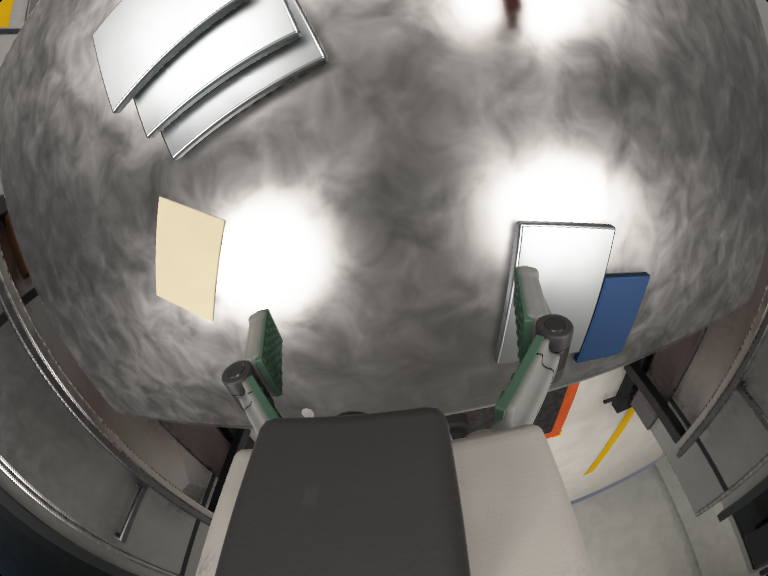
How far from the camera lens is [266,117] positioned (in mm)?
201

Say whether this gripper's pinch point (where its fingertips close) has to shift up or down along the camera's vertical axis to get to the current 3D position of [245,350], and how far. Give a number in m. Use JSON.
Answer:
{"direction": "down", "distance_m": 0.020}

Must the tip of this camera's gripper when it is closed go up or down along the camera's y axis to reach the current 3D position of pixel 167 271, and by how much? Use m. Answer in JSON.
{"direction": "up", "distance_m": 0.029}

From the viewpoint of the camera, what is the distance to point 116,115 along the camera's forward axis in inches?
7.00

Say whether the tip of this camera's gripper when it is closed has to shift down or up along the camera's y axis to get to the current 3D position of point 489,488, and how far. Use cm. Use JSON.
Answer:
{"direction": "down", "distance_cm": 2.7}

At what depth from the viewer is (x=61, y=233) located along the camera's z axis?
237 mm

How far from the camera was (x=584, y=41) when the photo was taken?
0.152 m

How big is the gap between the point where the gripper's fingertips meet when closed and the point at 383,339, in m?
0.159

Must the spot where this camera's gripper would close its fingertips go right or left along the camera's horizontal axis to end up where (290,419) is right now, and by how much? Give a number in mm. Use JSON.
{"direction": "left", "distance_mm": 19}

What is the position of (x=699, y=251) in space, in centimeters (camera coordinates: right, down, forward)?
(48.1, -5.6, 24.6)

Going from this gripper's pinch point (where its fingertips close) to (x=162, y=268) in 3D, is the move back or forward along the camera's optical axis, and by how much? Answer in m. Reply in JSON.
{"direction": "forward", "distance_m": 0.108}

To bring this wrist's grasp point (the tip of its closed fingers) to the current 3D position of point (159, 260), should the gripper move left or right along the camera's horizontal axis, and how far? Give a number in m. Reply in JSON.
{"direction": "left", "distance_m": 0.262}

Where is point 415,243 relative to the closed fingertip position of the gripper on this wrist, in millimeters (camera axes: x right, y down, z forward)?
(25, -51, 100)

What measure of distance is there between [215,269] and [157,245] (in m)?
0.084

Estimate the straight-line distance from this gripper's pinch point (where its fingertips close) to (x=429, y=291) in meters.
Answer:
0.130

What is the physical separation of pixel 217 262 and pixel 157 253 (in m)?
0.087

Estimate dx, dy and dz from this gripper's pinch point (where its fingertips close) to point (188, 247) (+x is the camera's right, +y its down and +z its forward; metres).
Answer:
(-0.210, -0.053, 0.096)

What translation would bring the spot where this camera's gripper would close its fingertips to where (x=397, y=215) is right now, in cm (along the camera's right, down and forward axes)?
(0.8, -7.3, 8.7)

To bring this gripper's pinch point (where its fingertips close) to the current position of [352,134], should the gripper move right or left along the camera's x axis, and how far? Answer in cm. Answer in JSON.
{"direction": "left", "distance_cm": 3.0}

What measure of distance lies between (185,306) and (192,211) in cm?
12.2
